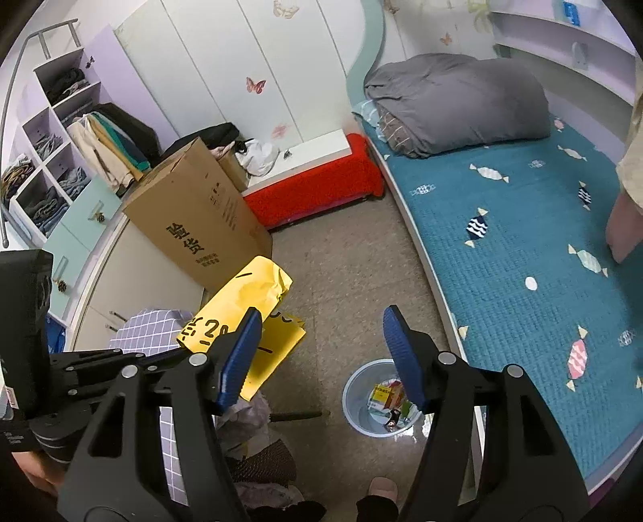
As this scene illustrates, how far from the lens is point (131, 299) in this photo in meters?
0.894

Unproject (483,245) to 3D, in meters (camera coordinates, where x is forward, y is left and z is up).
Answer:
(0.604, -0.460, 0.006)

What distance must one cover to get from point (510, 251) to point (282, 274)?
2.206ft

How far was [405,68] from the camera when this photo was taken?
3.281ft

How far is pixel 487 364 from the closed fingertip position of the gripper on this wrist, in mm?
514

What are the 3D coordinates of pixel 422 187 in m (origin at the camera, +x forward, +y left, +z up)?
(0.832, -0.360, 0.216)

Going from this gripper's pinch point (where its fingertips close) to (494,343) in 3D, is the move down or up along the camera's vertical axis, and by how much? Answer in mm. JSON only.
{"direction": "down", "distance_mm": 183}

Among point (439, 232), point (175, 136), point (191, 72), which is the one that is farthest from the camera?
point (175, 136)

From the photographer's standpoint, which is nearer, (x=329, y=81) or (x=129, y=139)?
(x=129, y=139)

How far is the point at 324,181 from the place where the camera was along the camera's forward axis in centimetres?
135.0

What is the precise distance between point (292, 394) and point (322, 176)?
3.637 feet

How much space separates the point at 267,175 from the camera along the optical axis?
4.567ft

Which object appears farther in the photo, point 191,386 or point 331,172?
point 331,172

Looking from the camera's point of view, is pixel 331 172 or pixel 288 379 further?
pixel 331 172

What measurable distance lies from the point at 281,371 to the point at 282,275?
1.022m

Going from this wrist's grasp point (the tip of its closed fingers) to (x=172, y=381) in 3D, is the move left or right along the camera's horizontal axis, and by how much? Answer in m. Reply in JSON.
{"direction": "left", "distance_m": 0.049}

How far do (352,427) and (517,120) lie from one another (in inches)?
56.40

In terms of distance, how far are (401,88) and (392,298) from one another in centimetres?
95.9

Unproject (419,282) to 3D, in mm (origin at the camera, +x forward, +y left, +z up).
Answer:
(1065, -441, -159)

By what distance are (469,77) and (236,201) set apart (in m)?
1.305

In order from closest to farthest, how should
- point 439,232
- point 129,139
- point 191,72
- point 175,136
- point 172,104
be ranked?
point 439,232, point 129,139, point 191,72, point 172,104, point 175,136

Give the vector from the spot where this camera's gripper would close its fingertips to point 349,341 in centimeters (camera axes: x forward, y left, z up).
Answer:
(88.8, -11.4, -37.3)

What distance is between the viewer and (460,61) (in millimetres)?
912

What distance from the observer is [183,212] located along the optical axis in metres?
0.987

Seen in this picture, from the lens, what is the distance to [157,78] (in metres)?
1.009

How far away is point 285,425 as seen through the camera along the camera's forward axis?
0.844 metres

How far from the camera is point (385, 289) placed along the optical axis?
1.115 m
